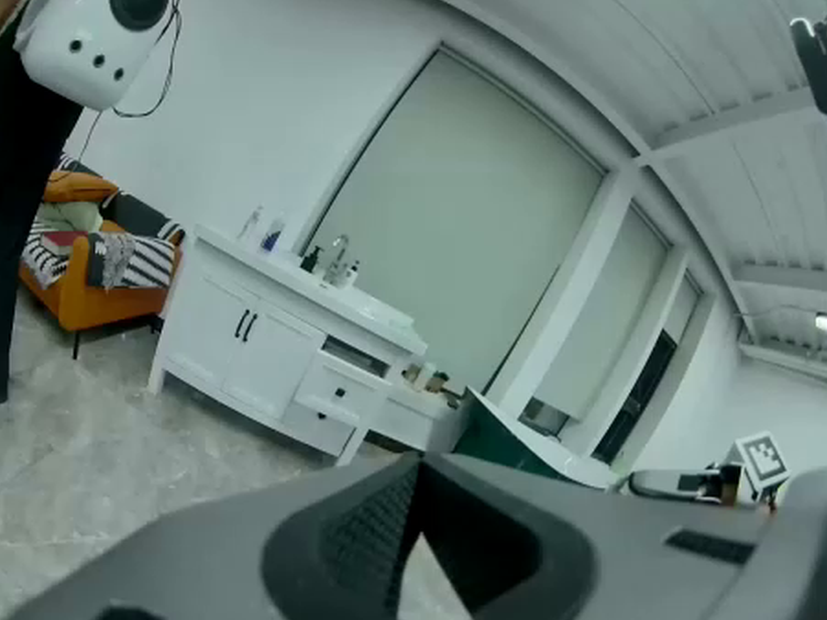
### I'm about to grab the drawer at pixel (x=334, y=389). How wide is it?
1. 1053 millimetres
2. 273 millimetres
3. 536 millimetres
2.

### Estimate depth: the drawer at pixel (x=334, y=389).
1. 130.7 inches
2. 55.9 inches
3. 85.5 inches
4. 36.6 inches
4.

